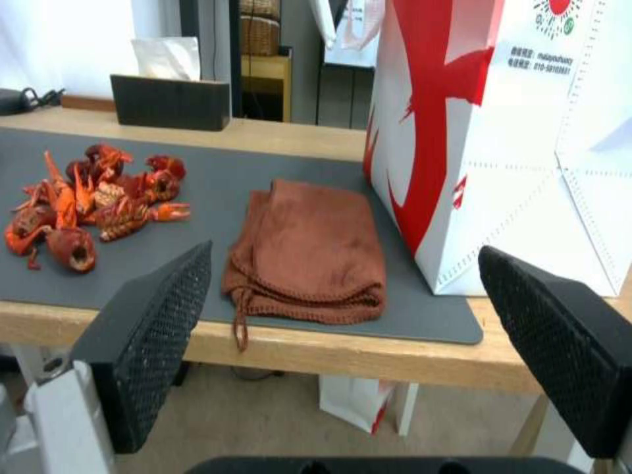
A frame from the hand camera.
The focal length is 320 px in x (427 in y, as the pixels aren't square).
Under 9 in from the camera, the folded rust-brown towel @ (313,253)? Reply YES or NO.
NO
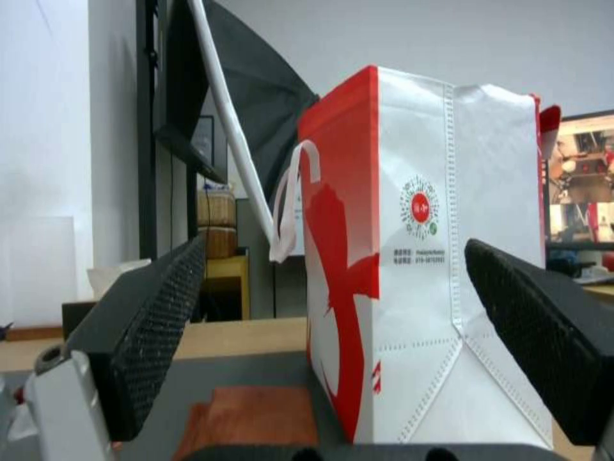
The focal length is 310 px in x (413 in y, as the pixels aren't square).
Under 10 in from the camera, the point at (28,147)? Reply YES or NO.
NO
